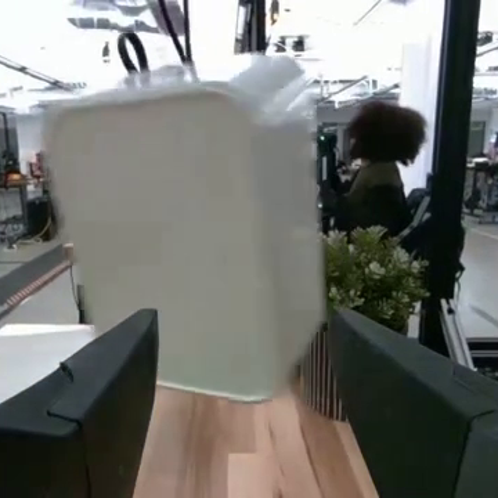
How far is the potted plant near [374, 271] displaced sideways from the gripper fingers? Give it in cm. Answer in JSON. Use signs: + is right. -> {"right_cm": 18.1}
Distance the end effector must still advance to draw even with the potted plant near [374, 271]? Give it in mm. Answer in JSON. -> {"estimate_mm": 386}
